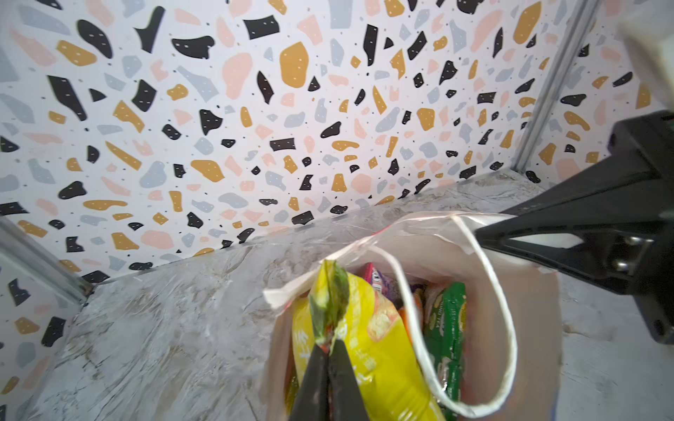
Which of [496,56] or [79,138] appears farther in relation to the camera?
[496,56]

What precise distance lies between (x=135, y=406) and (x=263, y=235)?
0.351 meters

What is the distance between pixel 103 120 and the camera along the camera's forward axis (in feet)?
1.200

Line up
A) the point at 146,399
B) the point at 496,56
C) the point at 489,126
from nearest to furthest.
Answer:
the point at 146,399
the point at 496,56
the point at 489,126

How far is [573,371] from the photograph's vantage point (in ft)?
1.091

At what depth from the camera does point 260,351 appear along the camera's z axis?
0.390 metres

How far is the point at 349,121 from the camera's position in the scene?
0.507m

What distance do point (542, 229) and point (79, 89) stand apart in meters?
0.552

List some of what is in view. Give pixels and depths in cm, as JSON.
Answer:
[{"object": "yellow snack packet", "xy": [368, 339], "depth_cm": 10.3}]

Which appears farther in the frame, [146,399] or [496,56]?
[496,56]

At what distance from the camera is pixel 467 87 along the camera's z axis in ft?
1.801

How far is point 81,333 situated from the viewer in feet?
1.451

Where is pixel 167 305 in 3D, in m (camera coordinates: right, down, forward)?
(-0.329, 0.162, 0.471)

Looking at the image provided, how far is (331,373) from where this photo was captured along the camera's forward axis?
75 millimetres

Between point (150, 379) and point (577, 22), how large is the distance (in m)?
1.056

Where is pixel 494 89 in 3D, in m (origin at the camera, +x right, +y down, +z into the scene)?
(0.393, -0.296, 0.575)

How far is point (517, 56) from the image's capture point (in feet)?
1.783

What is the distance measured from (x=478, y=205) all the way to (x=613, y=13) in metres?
0.421
